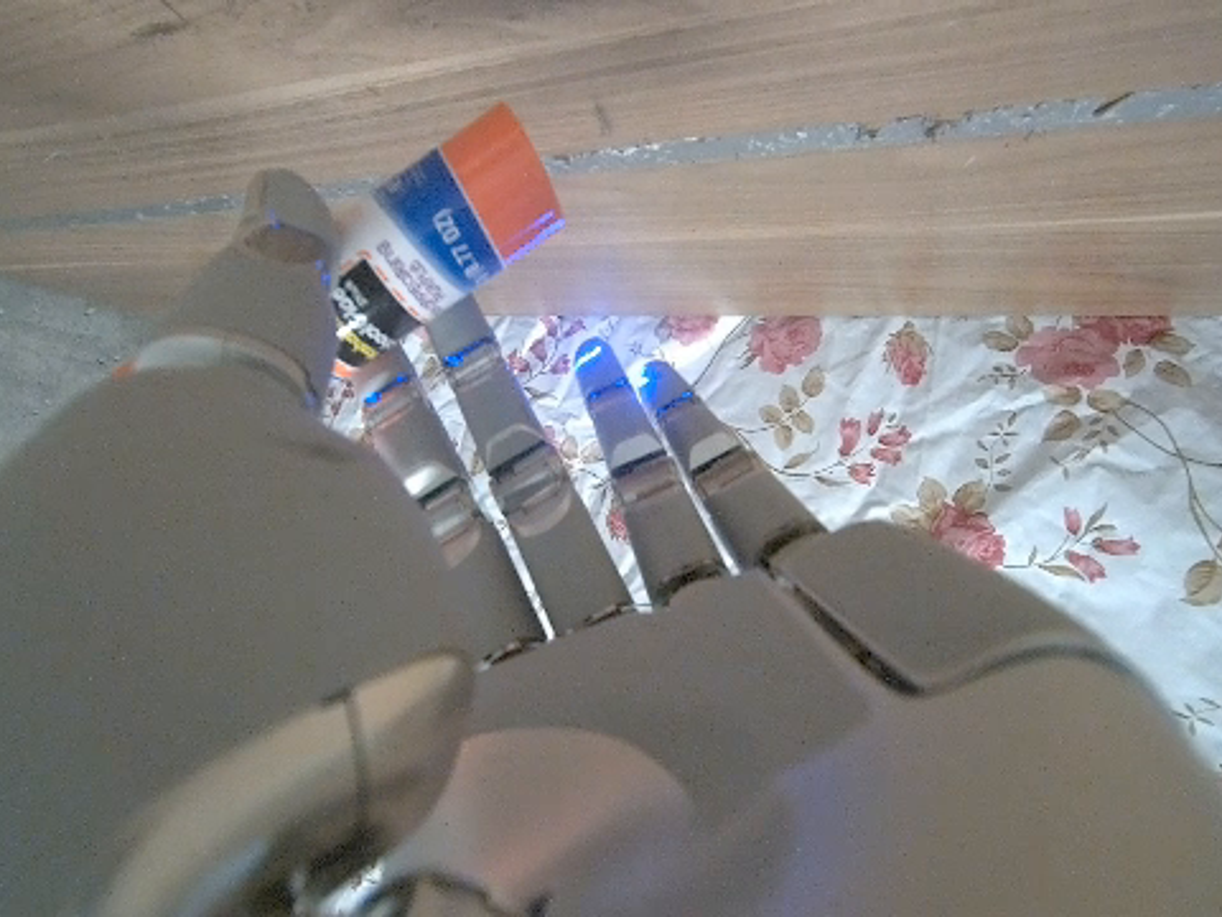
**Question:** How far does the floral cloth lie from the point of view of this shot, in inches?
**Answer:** Seen from the camera, the floral cloth lies at a depth of 15.6 in.

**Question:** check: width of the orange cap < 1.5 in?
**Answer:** Yes

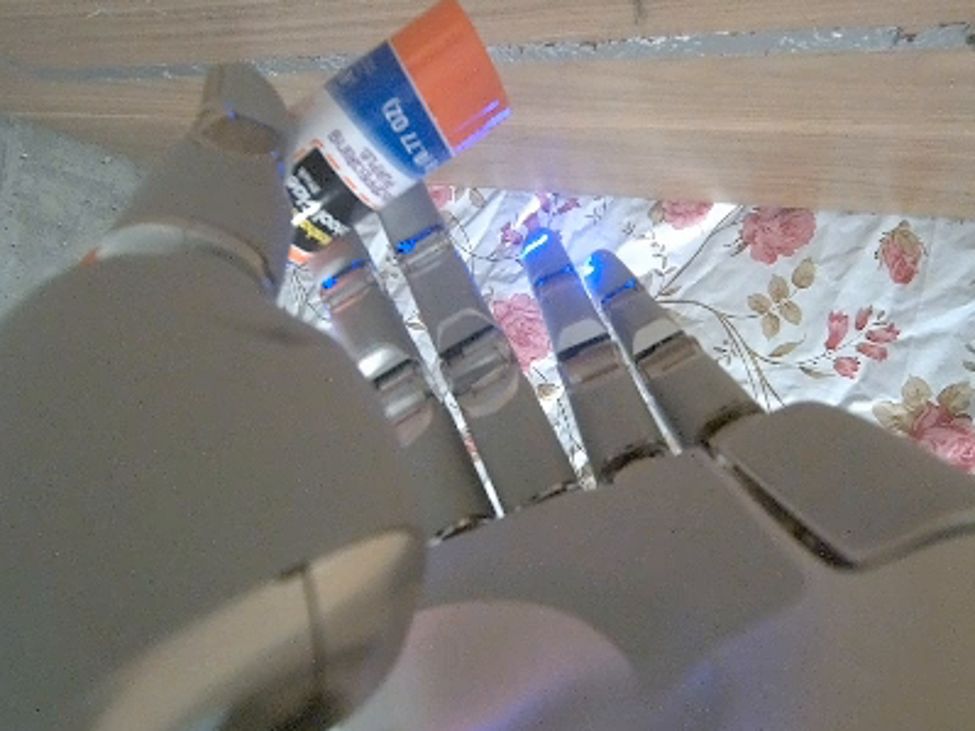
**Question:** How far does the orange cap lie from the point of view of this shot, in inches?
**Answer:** Seen from the camera, the orange cap lies at a depth of 4.5 in.

